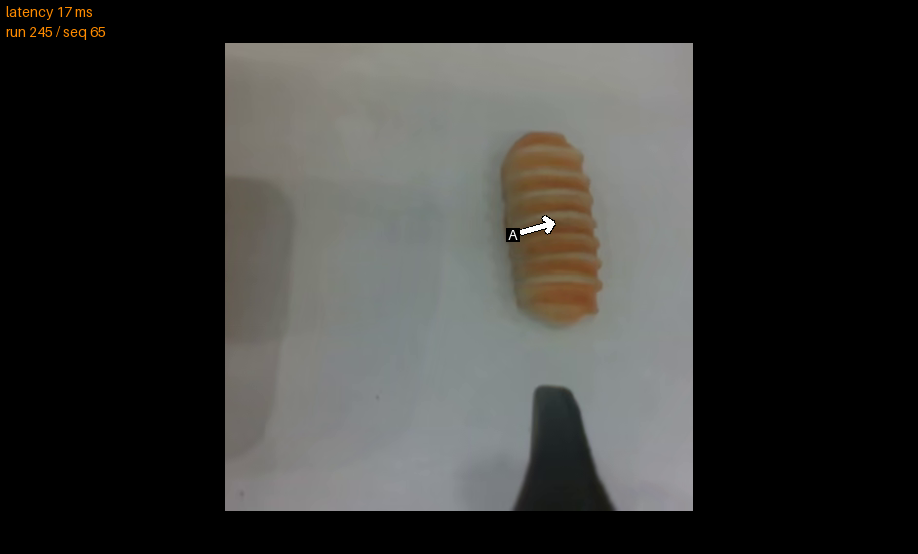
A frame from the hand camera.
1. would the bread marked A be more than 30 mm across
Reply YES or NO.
YES
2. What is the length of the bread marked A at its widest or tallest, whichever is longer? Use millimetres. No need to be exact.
146 mm
